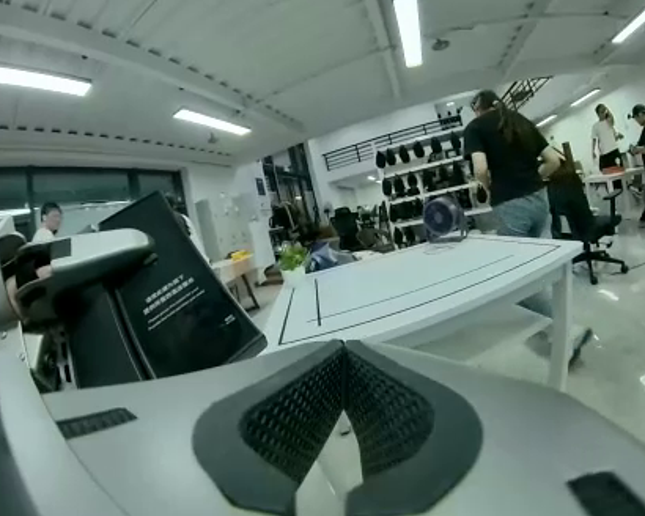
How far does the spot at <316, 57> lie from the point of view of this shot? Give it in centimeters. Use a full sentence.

Along the camera's viewing axis, the spot at <316, 57> is 226.2 cm out.

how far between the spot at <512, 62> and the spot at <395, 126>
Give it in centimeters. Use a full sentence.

Measured point to point, the spot at <512, 62> and the spot at <395, 126> are 307.5 cm apart.

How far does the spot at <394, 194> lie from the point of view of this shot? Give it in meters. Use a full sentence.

The spot at <394, 194> lies at roughly 3.383 m from the camera.

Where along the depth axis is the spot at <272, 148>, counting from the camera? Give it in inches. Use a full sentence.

Along the camera's viewing axis, the spot at <272, 148> is 179.4 in out.

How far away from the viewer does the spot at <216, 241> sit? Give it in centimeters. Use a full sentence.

The distance from the camera to the spot at <216, 241> is 405.6 cm.

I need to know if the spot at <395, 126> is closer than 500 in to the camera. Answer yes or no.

yes

